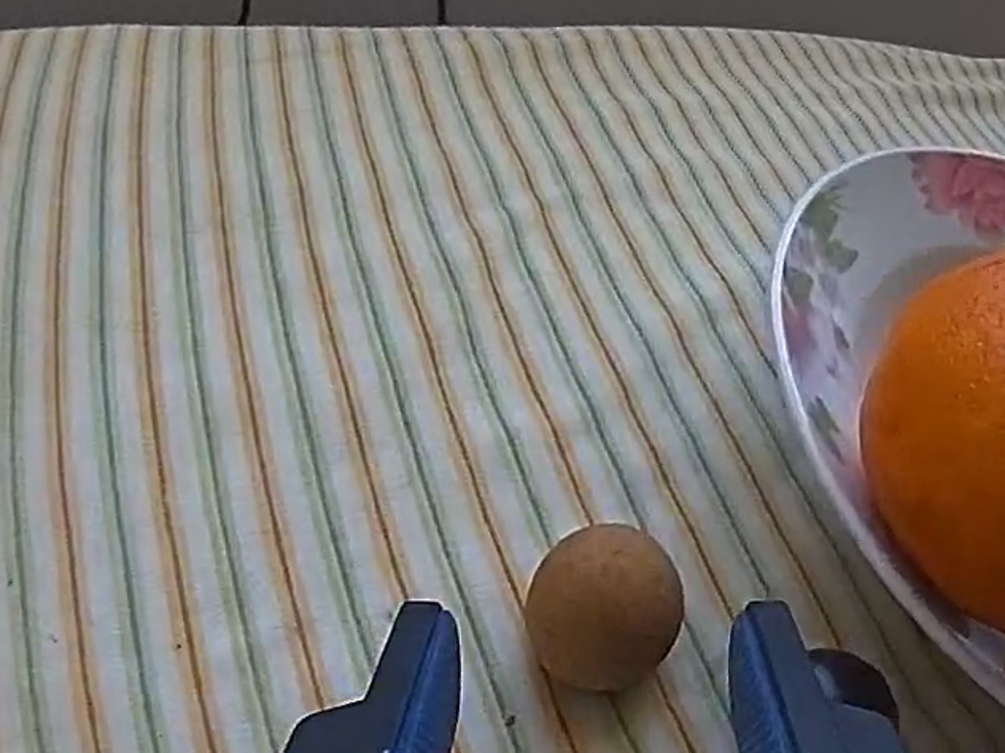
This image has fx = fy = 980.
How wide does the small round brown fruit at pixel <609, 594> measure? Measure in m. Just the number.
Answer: 0.024
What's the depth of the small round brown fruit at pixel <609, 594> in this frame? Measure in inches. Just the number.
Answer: 5.6
